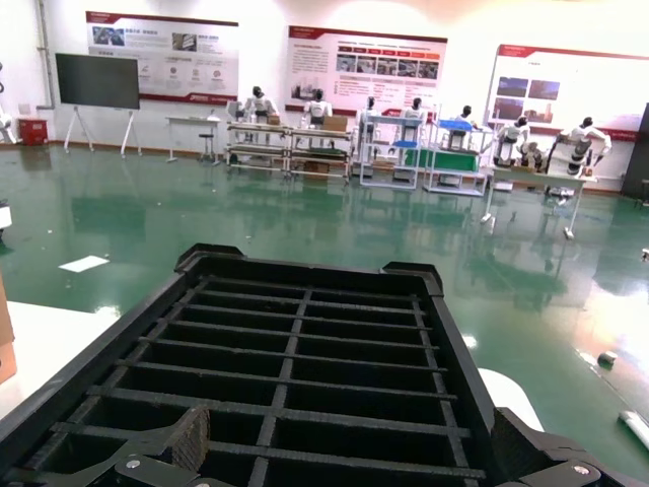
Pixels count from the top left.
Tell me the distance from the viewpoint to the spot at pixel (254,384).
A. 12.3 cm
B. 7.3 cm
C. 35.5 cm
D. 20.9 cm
C. 35.5 cm
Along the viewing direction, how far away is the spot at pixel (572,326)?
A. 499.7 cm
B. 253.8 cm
B. 253.8 cm
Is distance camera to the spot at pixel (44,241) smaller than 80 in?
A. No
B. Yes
A. No
